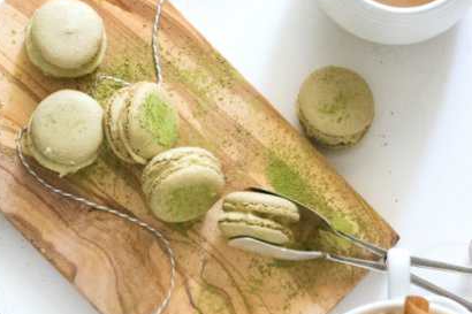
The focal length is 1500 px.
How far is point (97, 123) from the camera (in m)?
0.82
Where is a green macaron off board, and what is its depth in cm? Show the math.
Position in the image: (335, 107)
Endpoints: (332, 66), (337, 147)
Size in the image = sqrt((337 - 332)**2 + (147 - 66)**2) = 81 px
True size ~ 4.6 cm
Depth = focal length * true size / size in the image = 1500 * 4.6 / 81 = 85.2 cm
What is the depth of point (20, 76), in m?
0.85
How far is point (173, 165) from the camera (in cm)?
81.7
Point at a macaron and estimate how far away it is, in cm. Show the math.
Position in the image: (66, 131)
Endpoints: (50, 169), (81, 92)
Size in the image = sqrt((81 - 50)**2 + (169 - 92)**2) = 83 px
True size ~ 4.5 cm
Depth = focal length * true size / size in the image = 1500 * 4.5 / 83 = 81.3 cm
